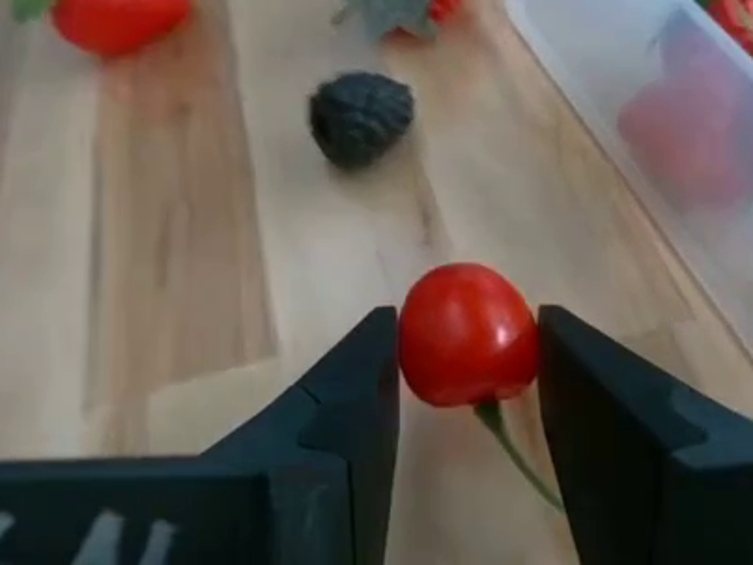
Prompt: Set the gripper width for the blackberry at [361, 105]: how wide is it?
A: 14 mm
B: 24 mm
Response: B

